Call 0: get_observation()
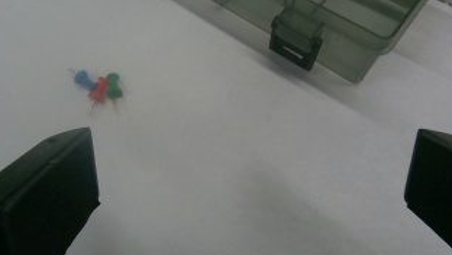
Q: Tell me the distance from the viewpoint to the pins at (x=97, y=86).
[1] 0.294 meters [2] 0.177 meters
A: 2
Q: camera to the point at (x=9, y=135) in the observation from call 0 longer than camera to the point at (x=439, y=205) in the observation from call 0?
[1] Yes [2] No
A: 1
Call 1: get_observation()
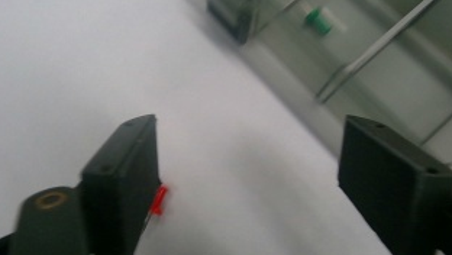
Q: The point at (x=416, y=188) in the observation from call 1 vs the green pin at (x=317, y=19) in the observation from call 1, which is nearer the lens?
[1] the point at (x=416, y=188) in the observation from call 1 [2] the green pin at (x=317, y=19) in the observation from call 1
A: 1
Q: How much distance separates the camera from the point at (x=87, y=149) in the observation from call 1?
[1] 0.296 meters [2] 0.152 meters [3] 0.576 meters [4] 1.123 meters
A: 2
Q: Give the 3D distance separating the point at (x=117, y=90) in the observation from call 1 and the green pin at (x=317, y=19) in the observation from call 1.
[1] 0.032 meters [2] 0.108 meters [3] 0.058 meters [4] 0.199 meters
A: 2
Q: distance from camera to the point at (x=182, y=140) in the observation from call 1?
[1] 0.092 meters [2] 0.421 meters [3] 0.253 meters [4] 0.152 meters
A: 4
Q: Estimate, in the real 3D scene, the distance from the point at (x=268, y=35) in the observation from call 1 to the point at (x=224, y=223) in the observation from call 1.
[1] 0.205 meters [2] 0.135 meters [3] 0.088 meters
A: 3
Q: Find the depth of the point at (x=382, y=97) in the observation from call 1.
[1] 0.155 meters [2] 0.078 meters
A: 1
